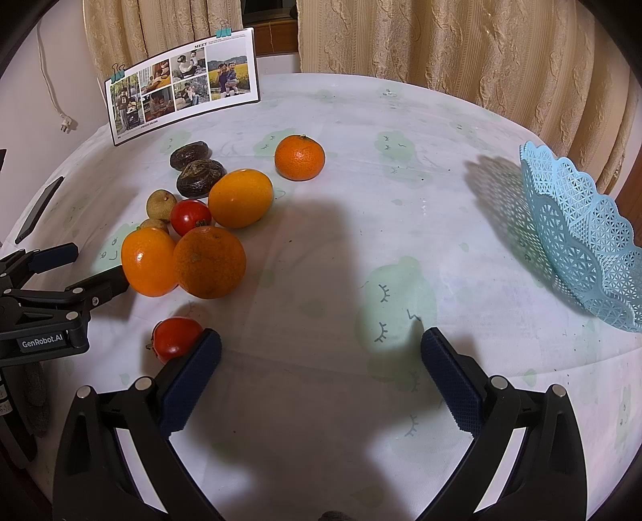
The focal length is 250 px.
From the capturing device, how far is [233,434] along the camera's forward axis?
0.087 meters

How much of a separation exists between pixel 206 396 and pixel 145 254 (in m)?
0.078

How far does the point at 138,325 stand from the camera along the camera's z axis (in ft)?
0.383

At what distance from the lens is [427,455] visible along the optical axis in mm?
78

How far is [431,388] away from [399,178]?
16.2 centimetres

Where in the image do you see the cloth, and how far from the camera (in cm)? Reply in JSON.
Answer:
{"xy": [361, 180], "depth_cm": 18.8}

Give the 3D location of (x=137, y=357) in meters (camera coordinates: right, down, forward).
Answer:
(-0.103, 0.054, 0.105)

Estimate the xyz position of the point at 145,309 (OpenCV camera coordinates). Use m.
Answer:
(-0.106, 0.029, 0.123)

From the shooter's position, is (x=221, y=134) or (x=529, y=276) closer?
(x=529, y=276)

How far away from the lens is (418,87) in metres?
0.344

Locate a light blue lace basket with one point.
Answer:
(585, 236)

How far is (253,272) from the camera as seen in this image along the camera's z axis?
139 mm

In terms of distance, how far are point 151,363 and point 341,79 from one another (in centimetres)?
48.6

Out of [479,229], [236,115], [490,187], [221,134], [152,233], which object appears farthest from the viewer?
[236,115]

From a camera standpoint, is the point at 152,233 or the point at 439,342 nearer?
the point at 439,342

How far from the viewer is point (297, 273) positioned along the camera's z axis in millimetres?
137

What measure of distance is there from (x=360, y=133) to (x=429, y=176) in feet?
0.318

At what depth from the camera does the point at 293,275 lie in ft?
0.450

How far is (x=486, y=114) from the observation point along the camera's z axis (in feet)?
1.079
